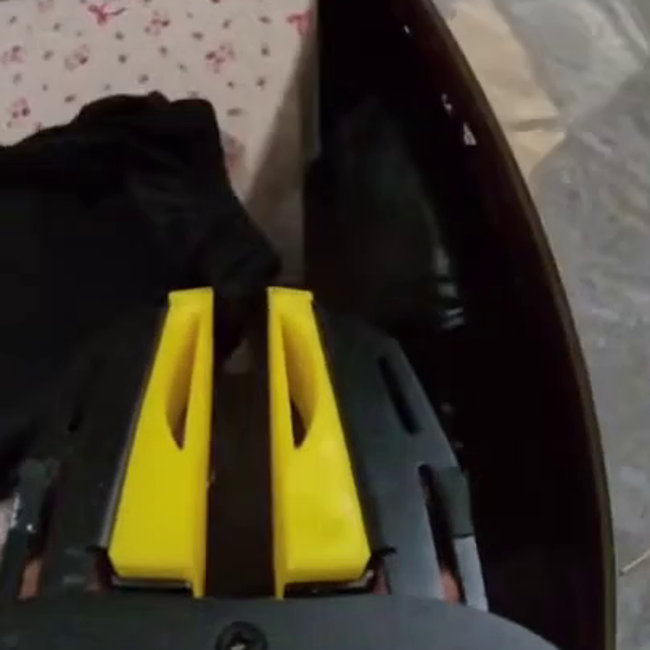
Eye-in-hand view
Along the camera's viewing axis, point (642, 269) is 20.7 centimetres out.
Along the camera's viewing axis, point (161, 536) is 6.1 centimetres out.
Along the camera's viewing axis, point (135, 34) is 21.4 centimetres out.
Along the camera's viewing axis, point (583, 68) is 21.9 centimetres out.
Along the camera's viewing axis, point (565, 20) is 22.5 centimetres out.
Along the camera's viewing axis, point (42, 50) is 20.6 centimetres out.
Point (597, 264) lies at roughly 20.4 centimetres from the camera.
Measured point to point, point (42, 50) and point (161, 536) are 28.5 centimetres apart.
